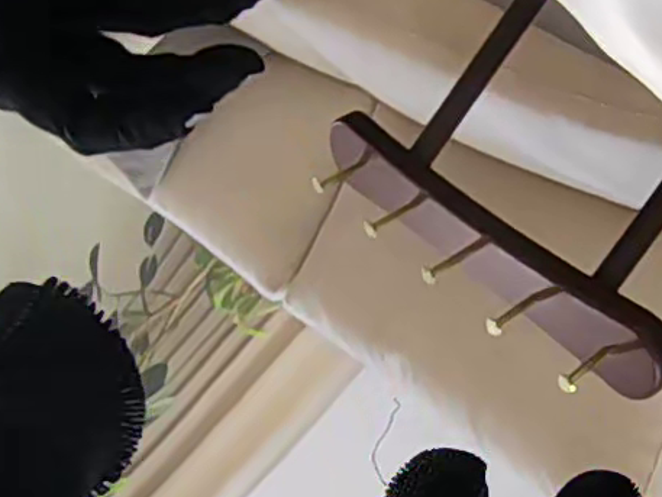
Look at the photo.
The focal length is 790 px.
Guess how far the spot at <585, 404> is from the lens. Measure in centimetres. Tell me briefly.
=> 54.1 cm from the camera.
Find the real distance, not the image one, between the spot at <585, 404> and the spot at <325, 444>. Measure in centimetres. Tell me briefly.
=> They're about 24.5 cm apart.
Is the spot at <632, 326> further away from the camera than the spot at <598, 189>?
=> nope
I want to know how far the spot at <68, 47> is from the camera. Measure in centimetres. Tell me briefly.
=> Approximately 33.6 cm.
Along the viewing direction, how far away is the spot at <620, 351> (centimetres)? Tell me briefly.
=> Roughly 38.2 cm from the viewpoint.
